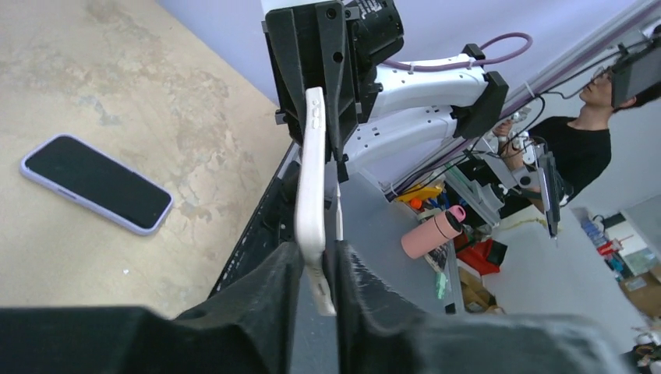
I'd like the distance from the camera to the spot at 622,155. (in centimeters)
roughly 242 centimeters
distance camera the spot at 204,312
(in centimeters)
roughly 8 centimeters
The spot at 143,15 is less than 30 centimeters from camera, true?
no
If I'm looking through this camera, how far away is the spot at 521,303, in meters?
roughly 2.66 meters
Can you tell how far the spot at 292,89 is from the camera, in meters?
roughly 0.25 meters
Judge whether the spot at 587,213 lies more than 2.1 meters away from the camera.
yes
